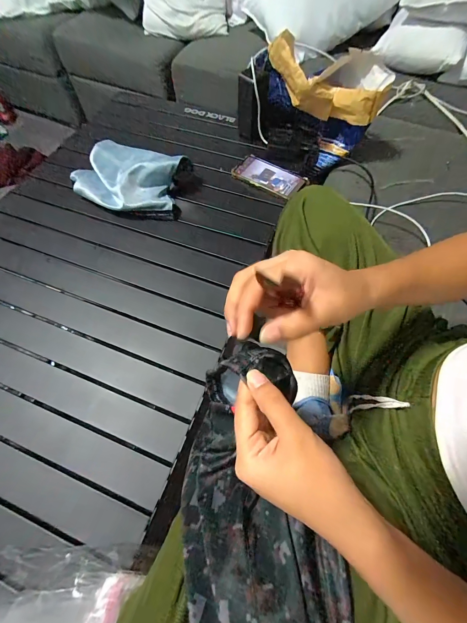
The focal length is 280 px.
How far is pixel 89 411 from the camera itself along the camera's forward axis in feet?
1.35

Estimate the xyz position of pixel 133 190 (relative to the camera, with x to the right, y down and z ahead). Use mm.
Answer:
(-203, -246, 565)

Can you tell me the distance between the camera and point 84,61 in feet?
3.78

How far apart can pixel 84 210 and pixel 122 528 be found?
1.890ft

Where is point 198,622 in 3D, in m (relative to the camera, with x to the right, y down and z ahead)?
(-0.025, 0.225, 0.202)

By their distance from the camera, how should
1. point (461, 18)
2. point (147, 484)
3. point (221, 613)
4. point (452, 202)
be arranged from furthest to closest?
point (461, 18) → point (452, 202) → point (147, 484) → point (221, 613)

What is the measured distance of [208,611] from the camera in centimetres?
20.5

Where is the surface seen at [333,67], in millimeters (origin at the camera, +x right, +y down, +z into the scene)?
(225, -548, 626)

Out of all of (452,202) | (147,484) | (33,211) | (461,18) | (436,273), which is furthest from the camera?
(461,18)

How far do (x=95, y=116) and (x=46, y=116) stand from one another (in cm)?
27.0

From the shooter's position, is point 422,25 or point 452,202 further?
point 422,25

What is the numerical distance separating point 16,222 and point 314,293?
0.66m

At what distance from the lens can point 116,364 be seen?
1.455ft

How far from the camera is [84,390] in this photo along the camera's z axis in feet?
1.40

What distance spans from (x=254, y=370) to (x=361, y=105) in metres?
0.67

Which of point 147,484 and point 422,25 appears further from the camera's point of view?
point 422,25

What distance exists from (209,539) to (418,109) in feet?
3.79

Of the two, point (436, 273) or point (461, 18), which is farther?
point (461, 18)

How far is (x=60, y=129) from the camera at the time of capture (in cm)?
145.4

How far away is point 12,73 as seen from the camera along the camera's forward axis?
1226 millimetres

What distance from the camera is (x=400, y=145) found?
75.4 cm

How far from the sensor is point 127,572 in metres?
0.32

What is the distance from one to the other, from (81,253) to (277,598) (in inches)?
22.72
